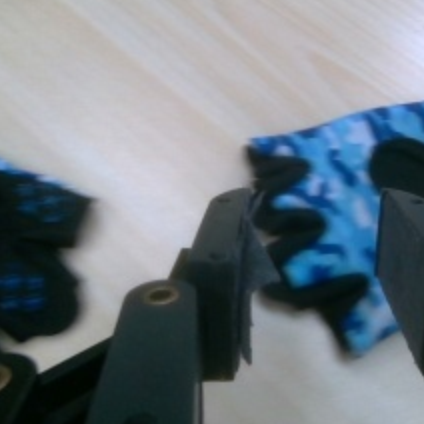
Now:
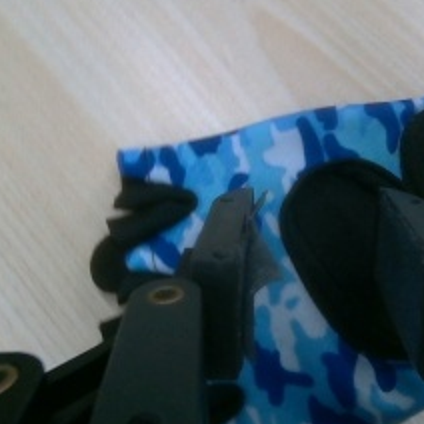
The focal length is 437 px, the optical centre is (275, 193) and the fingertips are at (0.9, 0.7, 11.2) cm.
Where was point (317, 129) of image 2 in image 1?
[377, 120]
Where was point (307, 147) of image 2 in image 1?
[373, 131]
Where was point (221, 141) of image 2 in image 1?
[316, 130]
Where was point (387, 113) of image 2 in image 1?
[419, 108]
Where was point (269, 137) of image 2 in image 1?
[348, 126]
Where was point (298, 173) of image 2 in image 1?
[373, 146]
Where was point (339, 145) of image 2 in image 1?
[393, 129]
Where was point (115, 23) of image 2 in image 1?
[218, 64]
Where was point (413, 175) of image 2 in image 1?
out of view
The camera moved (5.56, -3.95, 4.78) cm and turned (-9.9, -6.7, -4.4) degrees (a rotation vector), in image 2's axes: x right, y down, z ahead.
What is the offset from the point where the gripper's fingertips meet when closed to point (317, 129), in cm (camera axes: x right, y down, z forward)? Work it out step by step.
Same point in image 1: (377, 120)
Lens distortion: small
Corrected for the turn = (377, 120) rotated by (9.9, 6.7, 4.4) degrees = (448, 46)
Shift in x = 448 - 317 = 131 px
Pixels from centre = 448 - 275 = 173 px
Depth = (focal length * move right - pixels from centre * move ahead) / shift = (437 * 5.56 - 173 * 4.78) / 131 = (2429.72 - 826.94) / 131 = 1602.78 / 131 = 12.2 cm
Right of the camera = (x - centre x) * depth / focal length = (317 - 275) * 12.2 / 437 = 1.2 cm
Down from the camera = (y - centre y) * depth / focal length = (129 - 193) * 12.2 / 437 = -1.8 cm
From the fingertips = (right, down, depth) - fingertips = (1.2, -1.8, 12.2) - (0.9, 0.7, 11.2) = (0.3, -2.5, 1.0) cm
Between the fingers? no
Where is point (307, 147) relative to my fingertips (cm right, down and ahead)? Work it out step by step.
Same point in image 1: (373, 131)
Lens distortion: small
Corrected for the turn = (373, 131) rotated by (9.9, 6.7, 4.4) degrees = (442, 58)
Shift in x = 442 - 307 = 135 px
Pixels from centre = 442 - 275 = 167 px
Depth = (focal length * move right - pixels from centre * move ahead) / shift = (437 * 5.56 - 167 * 4.78) / 135 = (2429.72 - 798.26) / 135 = 1631.46 / 135 = 12.1 cm
Right of the camera = (x - centre x) * depth / focal length = (307 - 275) * 12.1 / 437 = 0.9 cm
Down from the camera = (y - centre y) * depth / focal length = (147 - 193) * 12.1 / 437 = -1.3 cm
From the fingertips = (right, down, depth) - fingertips = (0.9, -1.3, 12.1) - (0.9, 0.7, 11.2) = (0.0, -2.0, 0.9) cm
Between the fingers? maybe
